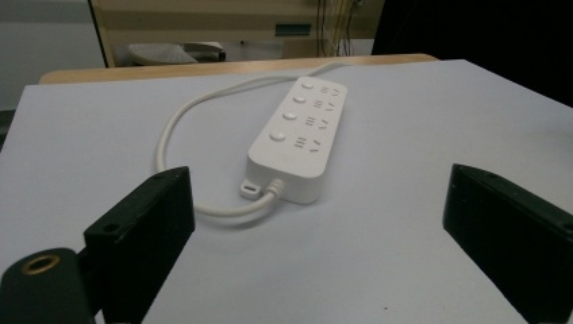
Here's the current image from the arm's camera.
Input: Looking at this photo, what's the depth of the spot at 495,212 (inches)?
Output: 3.0 in
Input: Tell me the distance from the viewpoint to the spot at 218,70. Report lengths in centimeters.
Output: 49.7 cm
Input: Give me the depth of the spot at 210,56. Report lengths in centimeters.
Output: 209.2 cm
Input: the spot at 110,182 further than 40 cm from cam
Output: no
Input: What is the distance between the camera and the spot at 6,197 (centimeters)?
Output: 22.1 cm
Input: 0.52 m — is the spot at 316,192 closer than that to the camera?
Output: yes
